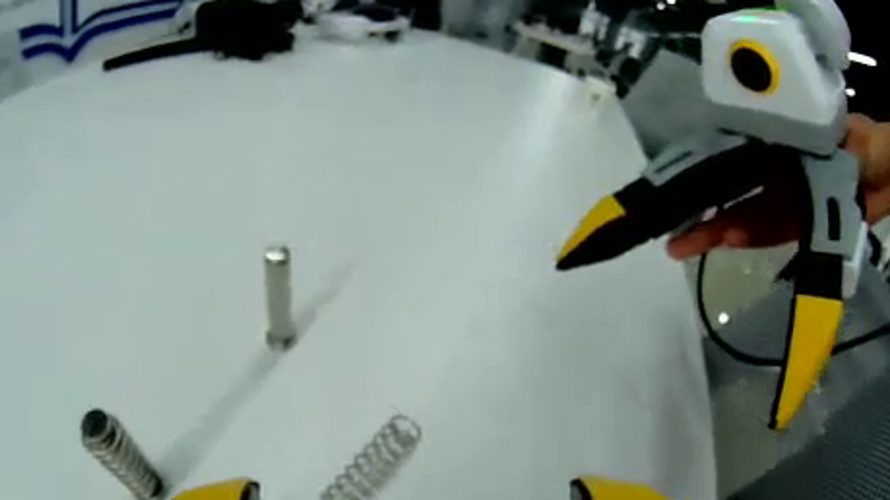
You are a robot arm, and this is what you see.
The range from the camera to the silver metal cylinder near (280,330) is 0.195 meters.
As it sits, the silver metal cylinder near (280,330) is 0.057 meters tall.
